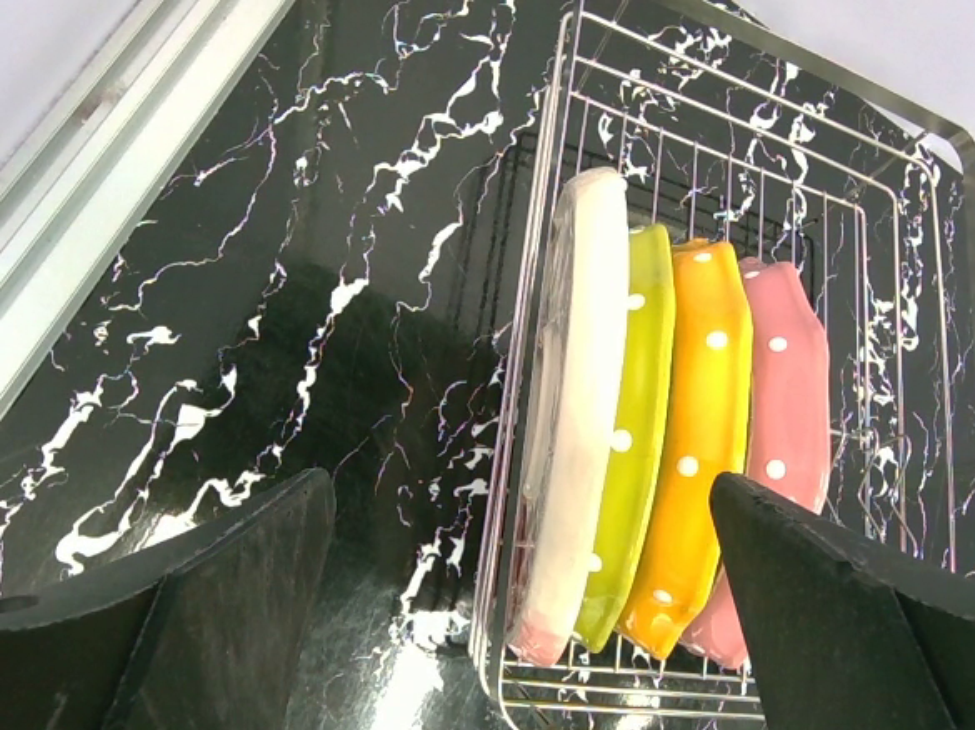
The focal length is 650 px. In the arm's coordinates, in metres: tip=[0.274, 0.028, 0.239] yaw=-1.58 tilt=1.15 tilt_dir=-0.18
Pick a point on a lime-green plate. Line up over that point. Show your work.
Lime-green plate: at (650, 329)
Going straight down, the gripper lands at: (379, 535)
Offset right in the image ≈ 0.058 m
Offset up in the image ≈ 0.062 m
Image right, in the arm's axes = (cos(yaw), sin(yaw)) = (cos(-1.58), sin(-1.58)) = (-0.009, -1.000)
Image up, in the arm's axes = (-sin(yaw), cos(yaw)) = (1.000, -0.009)
Move = offset right × image right + offset up × image up = 0.058 × (-0.009, -1.000) + 0.062 × (1.000, -0.009) = (0.061, -0.059) m
New position = tip + move = (0.274, 0.028) + (0.061, -0.059) = (0.335, -0.031) m
Length of the move = √(0.061² + (-0.059)²) = 0.085 m
Lined up to begin with (within 0.02 m)? 0.085 ≥ 0.02, so no
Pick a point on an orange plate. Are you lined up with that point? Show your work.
Orange plate: at (712, 329)
Going straight down, the gripper lands at: (379, 535)
Offset right in the image ≈ 0.084 m
Offset up in the image ≈ 0.067 m
Image right, in the arm's axes = (cos(yaw), sin(yaw)) = (cos(-1.58), sin(-1.58)) = (-0.009, -1.000)
Image up, in the arm's axes = (-sin(yaw), cos(yaw)) = (1.000, -0.009)
Move = offset right × image right + offset up × image up = 0.084 × (-0.009, -1.000) + 0.067 × (1.000, -0.009) = (0.066, -0.085) m
New position = tip + move = (0.274, 0.028) + (0.066, -0.085) = (0.340, -0.057) m
Length of the move = √(0.066² + (-0.085)²) = 0.108 m
Lined up (within 0.02 m)? 0.108 ≥ 0.02, so no
